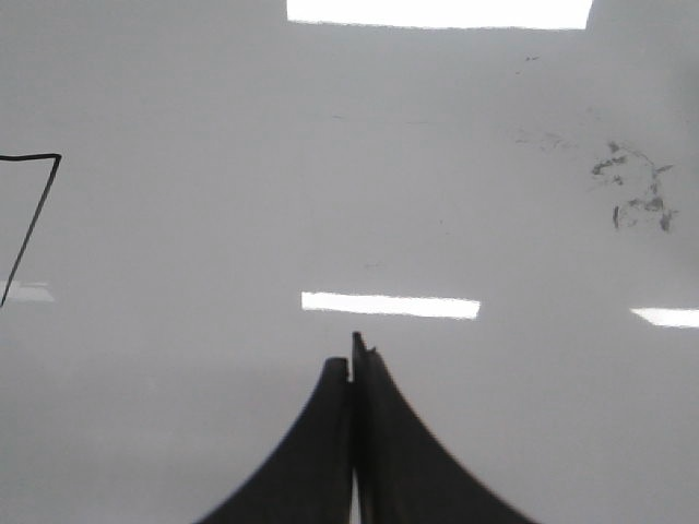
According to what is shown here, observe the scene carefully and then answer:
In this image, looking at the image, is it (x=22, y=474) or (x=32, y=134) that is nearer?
(x=22, y=474)

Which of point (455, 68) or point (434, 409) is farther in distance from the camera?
point (455, 68)

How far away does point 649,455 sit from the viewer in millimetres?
319

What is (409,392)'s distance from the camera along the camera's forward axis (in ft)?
1.071

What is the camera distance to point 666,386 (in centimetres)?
32.5

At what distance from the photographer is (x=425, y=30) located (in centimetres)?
36.1

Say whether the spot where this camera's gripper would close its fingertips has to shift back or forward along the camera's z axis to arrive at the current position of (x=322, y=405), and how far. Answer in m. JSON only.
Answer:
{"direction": "back", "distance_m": 0.026}

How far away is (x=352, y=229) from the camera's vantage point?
34.3cm

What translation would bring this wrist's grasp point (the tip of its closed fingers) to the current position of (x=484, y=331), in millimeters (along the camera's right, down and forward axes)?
(82, 18, 215)

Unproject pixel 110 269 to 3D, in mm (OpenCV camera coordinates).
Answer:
(-148, 12, 341)

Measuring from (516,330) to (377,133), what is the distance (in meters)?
0.152

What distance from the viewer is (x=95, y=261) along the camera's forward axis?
34.2cm

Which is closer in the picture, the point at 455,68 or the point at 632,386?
the point at 632,386

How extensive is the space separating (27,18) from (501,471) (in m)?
0.420

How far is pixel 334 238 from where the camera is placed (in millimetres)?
342

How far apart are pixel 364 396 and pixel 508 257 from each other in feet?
0.869

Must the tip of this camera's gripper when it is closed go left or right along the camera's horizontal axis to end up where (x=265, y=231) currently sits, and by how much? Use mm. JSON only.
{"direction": "left", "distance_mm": 54}

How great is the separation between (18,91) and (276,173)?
181 mm

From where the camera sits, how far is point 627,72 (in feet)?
1.169

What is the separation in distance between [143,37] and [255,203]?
136 millimetres

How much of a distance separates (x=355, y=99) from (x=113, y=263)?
0.616 ft

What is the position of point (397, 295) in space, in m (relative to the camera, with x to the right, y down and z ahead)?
(0.032, 0.029, 0.336)

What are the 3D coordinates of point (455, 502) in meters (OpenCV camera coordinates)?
(0.013, 0.030, 0.064)

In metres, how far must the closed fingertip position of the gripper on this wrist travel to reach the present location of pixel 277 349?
0.222

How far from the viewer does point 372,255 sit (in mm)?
340
